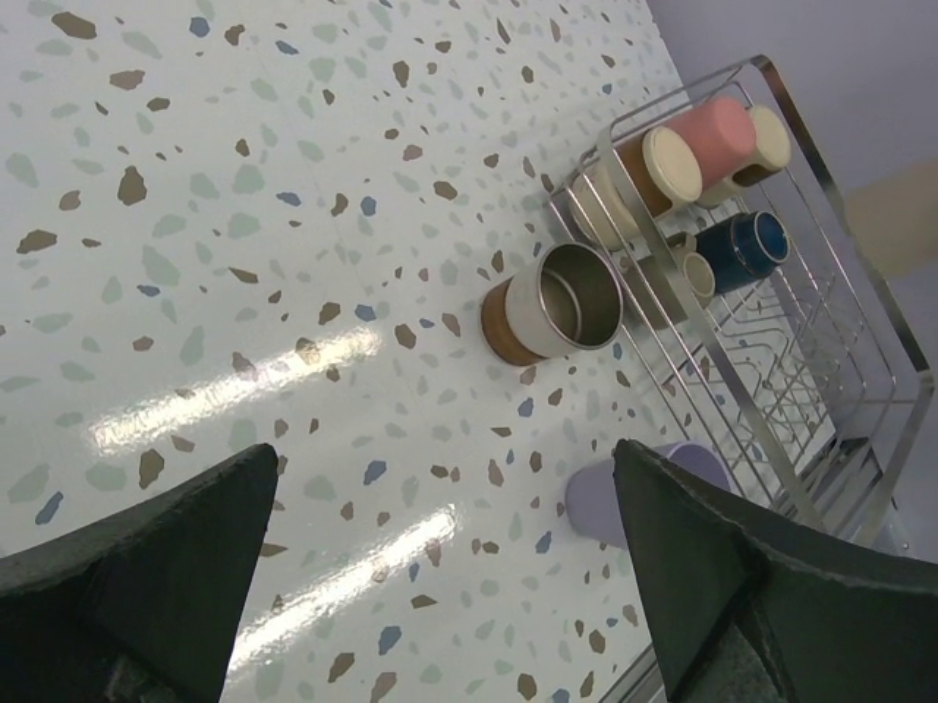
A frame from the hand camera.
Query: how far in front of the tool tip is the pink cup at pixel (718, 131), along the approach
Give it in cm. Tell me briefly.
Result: About 35.1 cm, forward only.
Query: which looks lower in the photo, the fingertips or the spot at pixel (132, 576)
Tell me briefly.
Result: The spot at pixel (132, 576) is lower in the photo.
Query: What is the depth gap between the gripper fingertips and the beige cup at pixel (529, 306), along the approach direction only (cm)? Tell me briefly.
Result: Something like 19.7 cm.
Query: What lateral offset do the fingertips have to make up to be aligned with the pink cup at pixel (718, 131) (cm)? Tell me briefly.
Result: For the pink cup at pixel (718, 131): 20.1 cm to the right.
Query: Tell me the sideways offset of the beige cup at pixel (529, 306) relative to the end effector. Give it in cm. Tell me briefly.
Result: My estimate is 4.4 cm to the right.
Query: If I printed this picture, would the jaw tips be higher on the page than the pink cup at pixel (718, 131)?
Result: No.
